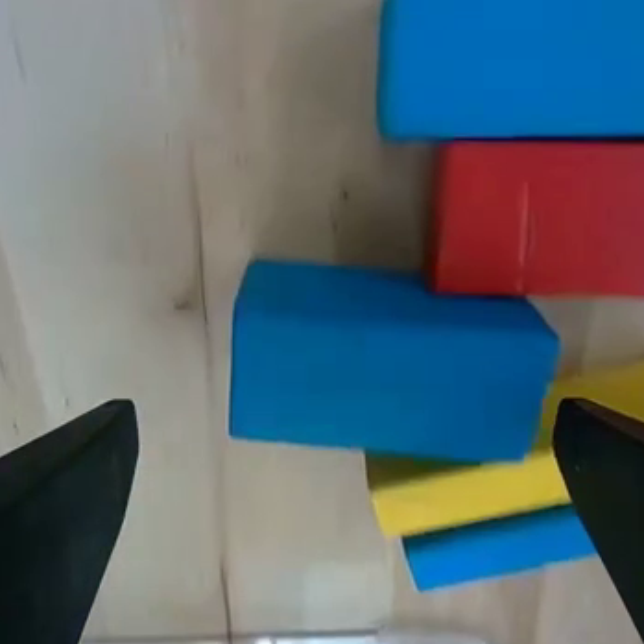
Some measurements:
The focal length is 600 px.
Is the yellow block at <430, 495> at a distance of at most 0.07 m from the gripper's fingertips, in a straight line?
yes

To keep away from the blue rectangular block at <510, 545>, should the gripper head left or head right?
left

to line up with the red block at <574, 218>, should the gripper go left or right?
right

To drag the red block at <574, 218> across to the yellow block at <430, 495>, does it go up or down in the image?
down

